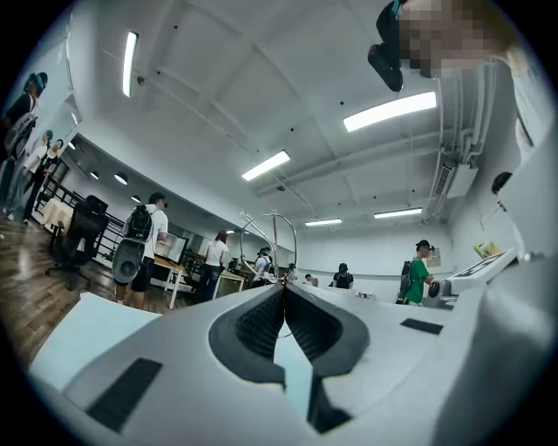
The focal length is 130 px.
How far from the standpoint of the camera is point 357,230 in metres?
4.185

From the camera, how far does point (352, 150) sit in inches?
95.18

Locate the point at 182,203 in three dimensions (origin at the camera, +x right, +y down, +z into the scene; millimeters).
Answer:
(-4424, -767, 5073)

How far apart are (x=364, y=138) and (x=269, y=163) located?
76.76 inches

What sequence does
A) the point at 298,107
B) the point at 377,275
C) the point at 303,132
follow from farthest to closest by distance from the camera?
the point at 377,275 → the point at 303,132 → the point at 298,107

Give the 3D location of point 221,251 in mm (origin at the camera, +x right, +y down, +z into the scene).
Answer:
(-1146, 588, 2337)

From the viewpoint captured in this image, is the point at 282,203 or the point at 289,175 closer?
the point at 289,175

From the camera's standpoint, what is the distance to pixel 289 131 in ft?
7.959

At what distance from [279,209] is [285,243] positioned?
1.344 metres

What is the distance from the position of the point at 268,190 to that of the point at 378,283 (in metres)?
4.474

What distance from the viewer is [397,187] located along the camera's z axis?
2.771m

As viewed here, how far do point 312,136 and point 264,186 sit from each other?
2076mm

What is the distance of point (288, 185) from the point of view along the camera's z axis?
362.5 cm

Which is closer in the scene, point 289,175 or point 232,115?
point 232,115

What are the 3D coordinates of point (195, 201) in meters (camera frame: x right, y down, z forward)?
(-2.172, -0.478, 2.982)

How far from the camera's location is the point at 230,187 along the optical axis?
374.9cm

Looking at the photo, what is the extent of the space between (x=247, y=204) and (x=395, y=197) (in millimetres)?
4465

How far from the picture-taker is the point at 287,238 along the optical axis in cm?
515.4

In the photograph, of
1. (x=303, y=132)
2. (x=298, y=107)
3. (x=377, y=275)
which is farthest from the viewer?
(x=377, y=275)

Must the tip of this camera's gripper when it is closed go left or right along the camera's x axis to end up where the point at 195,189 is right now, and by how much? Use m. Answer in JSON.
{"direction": "left", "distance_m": 2.227}

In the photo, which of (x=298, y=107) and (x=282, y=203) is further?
(x=282, y=203)

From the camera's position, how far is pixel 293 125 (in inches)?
90.75

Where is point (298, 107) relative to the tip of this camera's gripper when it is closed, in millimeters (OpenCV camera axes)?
(305, -2114, 1842)

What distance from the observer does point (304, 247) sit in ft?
16.461

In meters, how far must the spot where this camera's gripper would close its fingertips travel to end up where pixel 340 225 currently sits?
4.815

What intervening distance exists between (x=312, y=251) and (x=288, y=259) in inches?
41.38

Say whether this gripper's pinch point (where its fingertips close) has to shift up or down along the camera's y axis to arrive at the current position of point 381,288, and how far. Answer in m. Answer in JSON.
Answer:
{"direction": "down", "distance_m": 2.017}
